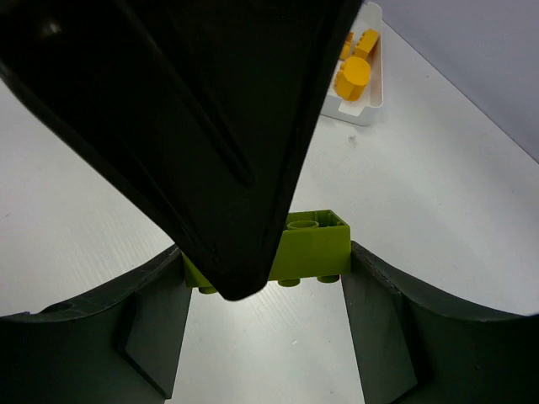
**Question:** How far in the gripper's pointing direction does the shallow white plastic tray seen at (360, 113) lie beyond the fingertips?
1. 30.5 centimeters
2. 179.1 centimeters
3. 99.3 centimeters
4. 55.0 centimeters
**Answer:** 1

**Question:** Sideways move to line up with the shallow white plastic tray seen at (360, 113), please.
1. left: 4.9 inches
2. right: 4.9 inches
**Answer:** 2

